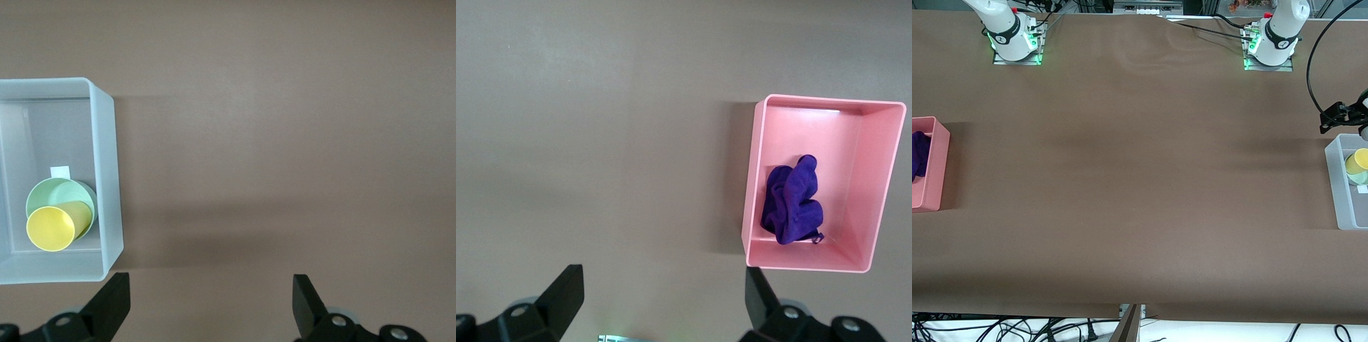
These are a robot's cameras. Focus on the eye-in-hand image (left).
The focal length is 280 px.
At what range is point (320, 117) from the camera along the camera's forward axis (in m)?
0.52

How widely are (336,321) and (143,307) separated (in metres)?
0.55

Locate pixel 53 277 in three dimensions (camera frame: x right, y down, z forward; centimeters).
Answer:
(-29.1, 17.1, 45.1)

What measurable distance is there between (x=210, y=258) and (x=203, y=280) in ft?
0.16

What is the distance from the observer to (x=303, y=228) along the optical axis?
54.4cm

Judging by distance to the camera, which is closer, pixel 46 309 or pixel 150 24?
pixel 150 24

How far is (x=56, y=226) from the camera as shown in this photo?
17.87 inches

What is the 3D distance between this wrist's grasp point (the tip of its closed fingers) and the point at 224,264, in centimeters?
40.4

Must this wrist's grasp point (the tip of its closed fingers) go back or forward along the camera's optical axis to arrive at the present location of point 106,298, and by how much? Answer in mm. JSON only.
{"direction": "back", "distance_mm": 42}

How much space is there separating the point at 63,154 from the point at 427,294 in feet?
2.55

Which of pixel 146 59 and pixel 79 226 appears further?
pixel 146 59

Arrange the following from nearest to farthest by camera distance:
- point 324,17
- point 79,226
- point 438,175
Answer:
1. point 79,226
2. point 324,17
3. point 438,175

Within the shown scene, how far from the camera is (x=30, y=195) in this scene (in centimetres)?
48.5

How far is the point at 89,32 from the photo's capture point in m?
0.50

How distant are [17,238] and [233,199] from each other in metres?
0.43

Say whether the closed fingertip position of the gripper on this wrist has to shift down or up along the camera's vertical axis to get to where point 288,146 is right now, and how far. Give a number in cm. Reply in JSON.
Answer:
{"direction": "up", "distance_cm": 11.6}

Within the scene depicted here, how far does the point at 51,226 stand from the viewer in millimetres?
453

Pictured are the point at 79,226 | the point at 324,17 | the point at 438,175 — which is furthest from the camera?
the point at 438,175

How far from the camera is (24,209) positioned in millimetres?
535

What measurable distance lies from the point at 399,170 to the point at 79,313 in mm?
578

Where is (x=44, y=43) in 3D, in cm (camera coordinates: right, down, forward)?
(-33.8, -23.7, 49.9)

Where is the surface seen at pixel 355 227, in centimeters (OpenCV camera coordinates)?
(24.8, 10.6, 54.5)

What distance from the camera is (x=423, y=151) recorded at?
53.0 centimetres

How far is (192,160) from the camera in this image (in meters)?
0.53

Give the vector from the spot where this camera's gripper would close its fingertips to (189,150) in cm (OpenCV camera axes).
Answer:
(-6.6, -10.8, 35.9)

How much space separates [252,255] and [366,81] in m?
0.40
